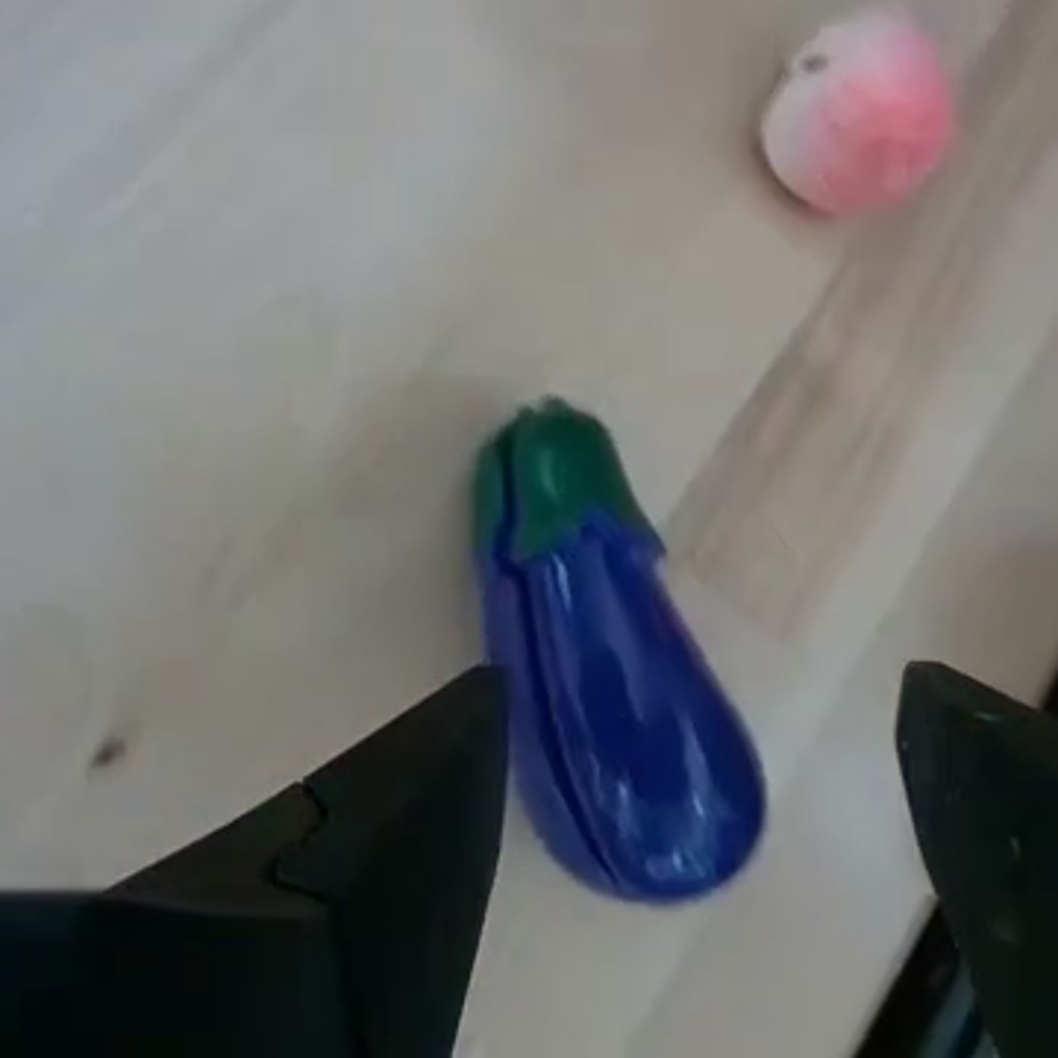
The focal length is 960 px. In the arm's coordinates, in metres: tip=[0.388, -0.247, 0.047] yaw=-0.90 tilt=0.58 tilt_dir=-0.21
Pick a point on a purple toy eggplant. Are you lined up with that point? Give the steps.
Purple toy eggplant: pixel (615, 706)
Where the gripper would land: (611, 686)
Gap right in the picture ≈ 0.001 m
Gap up in the picture ≈ -0.003 m
Picture right, in the arm's axes = (cos(yaw), sin(yaw)) = (cos(-0.90), sin(-0.90)) = (0.622, -0.783)
Picture up, in the arm's axes = (-sin(yaw), cos(yaw)) = (0.783, 0.622)
Move = gap right × picture right + gap up × picture up = 0.001 × (0.622, -0.783) + (-0.003) × (0.783, 0.622) = (-0.002, -0.003) m
Goal = tip + move = (0.388, -0.247) + (-0.002, -0.003) = (0.386, -0.250) m
Length of the move = √((-0.002)² + (-0.003)²) = 0.004 m
Lined up (within 0.02 m)? 0.004 < 0.02, so yes
